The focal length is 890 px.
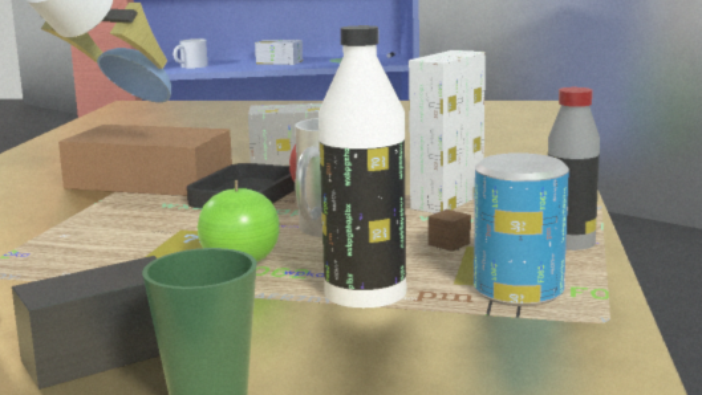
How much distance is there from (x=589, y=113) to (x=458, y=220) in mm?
156

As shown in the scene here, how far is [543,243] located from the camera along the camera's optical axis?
69.8 centimetres

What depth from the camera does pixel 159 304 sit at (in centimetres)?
54.1

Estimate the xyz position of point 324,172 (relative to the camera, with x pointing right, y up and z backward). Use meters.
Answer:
(-0.021, 0.020, -0.709)

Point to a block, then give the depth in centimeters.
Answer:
(84,322), 61.2 centimeters

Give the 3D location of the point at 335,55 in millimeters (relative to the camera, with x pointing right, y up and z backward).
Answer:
(-49, 442, -2752)

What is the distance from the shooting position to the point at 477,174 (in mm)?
712

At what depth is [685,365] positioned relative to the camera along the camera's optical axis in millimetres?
2051

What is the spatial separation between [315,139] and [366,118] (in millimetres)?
191

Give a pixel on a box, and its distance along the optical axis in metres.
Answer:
[142, 158], 1.046 metres

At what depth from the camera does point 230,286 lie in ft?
1.763

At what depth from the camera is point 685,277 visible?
8.373ft

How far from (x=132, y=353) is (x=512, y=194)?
30.5cm

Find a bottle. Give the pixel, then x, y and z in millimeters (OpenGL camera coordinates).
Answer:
(362,179), at (9, 14, -691)

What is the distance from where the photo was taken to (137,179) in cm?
105.6

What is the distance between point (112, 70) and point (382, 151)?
1.442 feet

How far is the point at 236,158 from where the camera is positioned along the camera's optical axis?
121.6 cm

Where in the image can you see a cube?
(449, 229)
